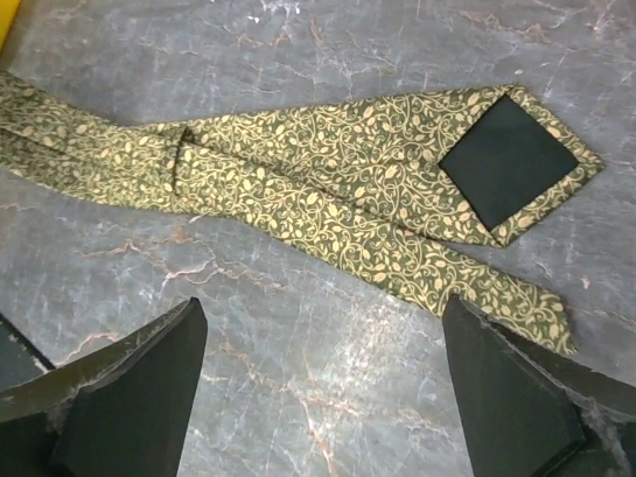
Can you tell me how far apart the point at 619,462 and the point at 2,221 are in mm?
488

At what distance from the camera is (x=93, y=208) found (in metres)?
0.384

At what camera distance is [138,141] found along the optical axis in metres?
0.354

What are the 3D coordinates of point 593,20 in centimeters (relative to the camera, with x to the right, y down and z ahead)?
(13.2, -10.4, 23.9)

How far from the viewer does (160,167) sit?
338mm

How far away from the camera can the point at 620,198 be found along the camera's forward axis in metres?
0.221

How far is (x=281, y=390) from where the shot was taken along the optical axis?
28.4 cm

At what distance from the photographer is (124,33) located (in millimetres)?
402

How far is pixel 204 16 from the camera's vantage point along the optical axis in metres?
0.362

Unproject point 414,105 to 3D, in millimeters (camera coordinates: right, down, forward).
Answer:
(52, -71, 271)

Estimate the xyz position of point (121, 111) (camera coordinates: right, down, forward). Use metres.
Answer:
(-0.148, -0.096, 0.388)

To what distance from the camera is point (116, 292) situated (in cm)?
35.8

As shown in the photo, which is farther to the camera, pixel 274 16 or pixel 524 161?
pixel 274 16

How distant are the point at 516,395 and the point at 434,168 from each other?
0.593 feet

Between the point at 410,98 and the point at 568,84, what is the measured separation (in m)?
0.078

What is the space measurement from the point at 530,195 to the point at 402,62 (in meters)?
0.105

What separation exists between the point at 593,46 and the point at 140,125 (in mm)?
295

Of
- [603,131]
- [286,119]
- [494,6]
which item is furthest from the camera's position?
[286,119]

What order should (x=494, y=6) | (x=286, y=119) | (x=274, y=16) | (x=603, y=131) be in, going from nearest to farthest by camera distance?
(x=603, y=131), (x=494, y=6), (x=286, y=119), (x=274, y=16)

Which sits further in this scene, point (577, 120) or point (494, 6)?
point (494, 6)

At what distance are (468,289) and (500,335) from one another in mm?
134

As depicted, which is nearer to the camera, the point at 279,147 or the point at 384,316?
the point at 384,316

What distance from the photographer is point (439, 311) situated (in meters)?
0.246
